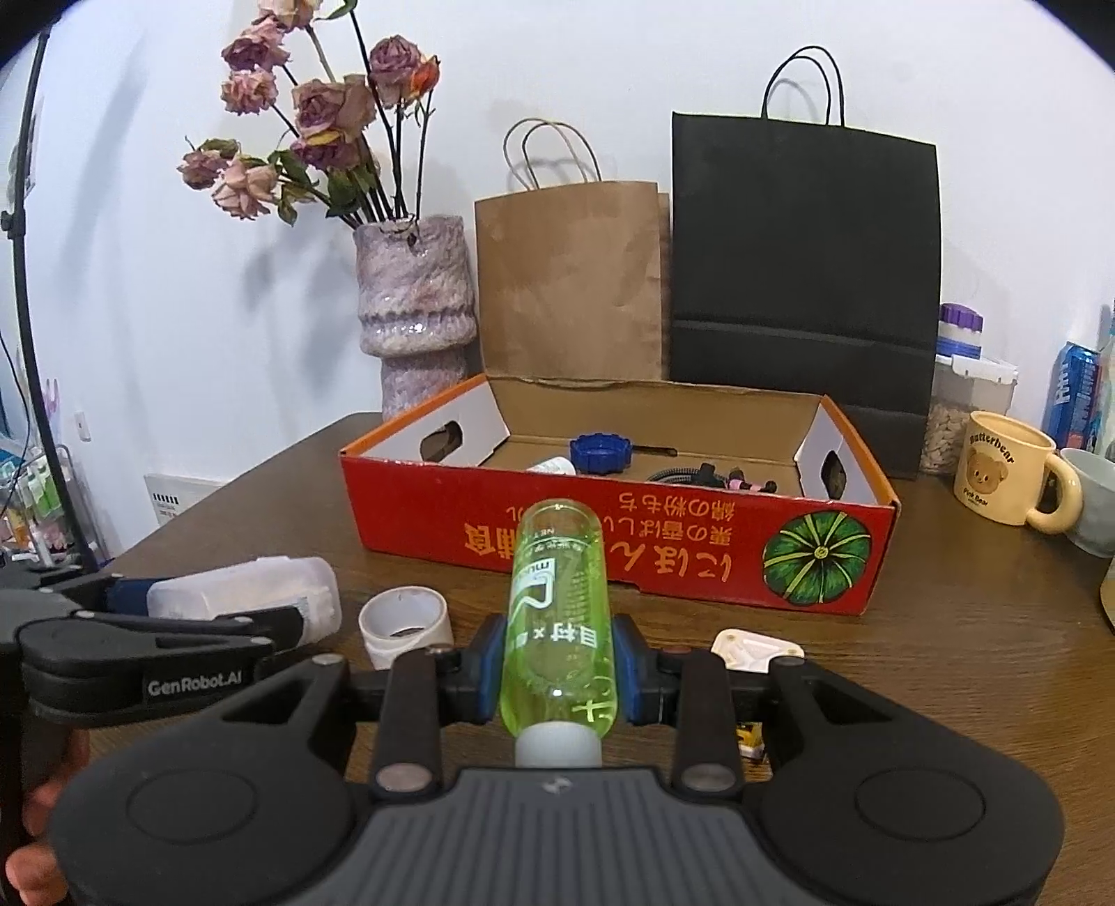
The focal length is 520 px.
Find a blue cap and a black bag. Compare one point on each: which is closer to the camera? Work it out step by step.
Blue cap: at (594, 454), depth: about 43.3 cm
Black bag: at (807, 234), depth: about 36.7 cm
Comparison: 36.7 < 43.3
Closer to the camera: black bag
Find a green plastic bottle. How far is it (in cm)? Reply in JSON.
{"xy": [559, 674], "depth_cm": 11.4}
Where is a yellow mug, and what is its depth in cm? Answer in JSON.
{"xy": [996, 482], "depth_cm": 32.6}
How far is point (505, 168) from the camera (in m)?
0.509
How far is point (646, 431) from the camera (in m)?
0.478
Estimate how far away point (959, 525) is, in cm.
33.7
